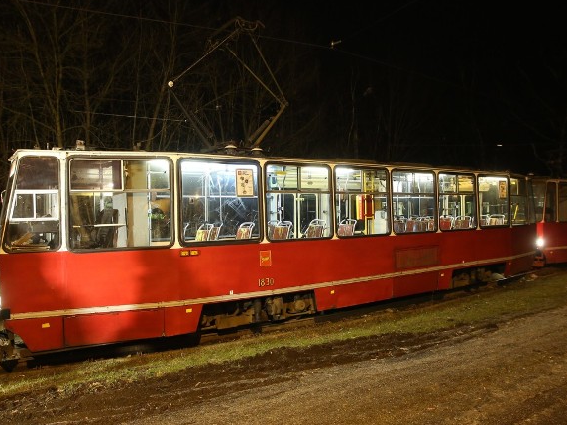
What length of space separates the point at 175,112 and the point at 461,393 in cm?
1667

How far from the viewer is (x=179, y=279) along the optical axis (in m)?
7.43

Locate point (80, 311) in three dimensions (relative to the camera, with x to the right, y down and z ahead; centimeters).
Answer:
(-269, 132, 692)

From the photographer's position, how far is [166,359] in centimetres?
736

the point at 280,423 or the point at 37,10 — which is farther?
the point at 37,10

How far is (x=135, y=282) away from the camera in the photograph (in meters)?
7.19

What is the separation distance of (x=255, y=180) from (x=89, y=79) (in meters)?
11.3

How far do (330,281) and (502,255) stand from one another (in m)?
6.08

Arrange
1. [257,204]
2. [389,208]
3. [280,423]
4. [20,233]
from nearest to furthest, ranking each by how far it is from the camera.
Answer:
[280,423], [20,233], [257,204], [389,208]

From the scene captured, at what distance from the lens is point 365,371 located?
237 inches

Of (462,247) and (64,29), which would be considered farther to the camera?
(64,29)

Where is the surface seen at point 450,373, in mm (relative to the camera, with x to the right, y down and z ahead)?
(1938, 1874, 5676)

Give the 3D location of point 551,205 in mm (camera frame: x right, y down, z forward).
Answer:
(8798, -226, 15764)

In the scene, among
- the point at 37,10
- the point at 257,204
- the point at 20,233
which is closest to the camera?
the point at 20,233

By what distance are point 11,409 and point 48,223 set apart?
245cm

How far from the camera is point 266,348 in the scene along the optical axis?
24.7 ft

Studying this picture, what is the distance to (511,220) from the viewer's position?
43.2 feet

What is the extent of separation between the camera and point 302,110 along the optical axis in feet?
79.6

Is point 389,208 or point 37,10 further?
point 37,10

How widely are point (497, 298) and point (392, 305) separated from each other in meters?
2.41

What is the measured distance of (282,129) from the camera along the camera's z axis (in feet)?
77.4

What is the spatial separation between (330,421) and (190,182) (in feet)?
13.9

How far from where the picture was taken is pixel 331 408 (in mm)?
4913
